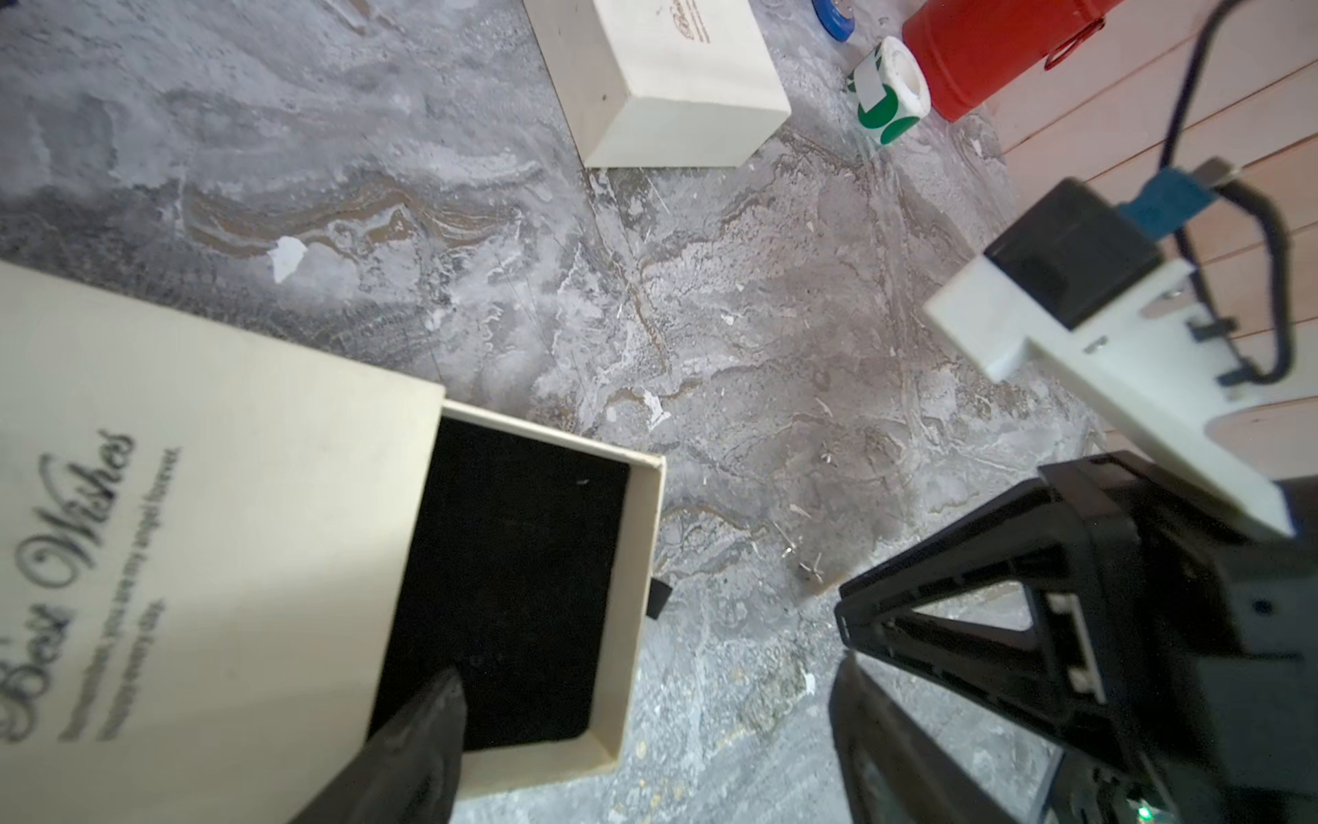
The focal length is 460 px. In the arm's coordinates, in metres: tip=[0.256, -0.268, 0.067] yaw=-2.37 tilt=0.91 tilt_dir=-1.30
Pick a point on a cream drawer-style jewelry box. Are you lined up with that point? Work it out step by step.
Cream drawer-style jewelry box: pixel (212, 499)
Going straight down, the gripper lands at: (561, 651)
Gap right in the picture ≈ -0.077 m
Gap up in the picture ≈ 0.031 m
Picture right, in the arm's axes = (cos(yaw), sin(yaw)) = (cos(-2.37), sin(-2.37)) = (-0.717, -0.697)
Picture up, in the arm's axes = (-sin(yaw), cos(yaw)) = (0.697, -0.717)
Move = gap right × picture right + gap up × picture up = -0.077 × (-0.717, -0.697) + 0.031 × (0.697, -0.717) = (0.077, 0.031) m
New position = tip + move = (0.256, -0.268) + (0.077, 0.031) = (0.333, -0.237) m
Distance to move = √(0.077² + 0.031²) = 0.083 m
Lined up (within 0.02 m)? 0.083 ≥ 0.02, so no
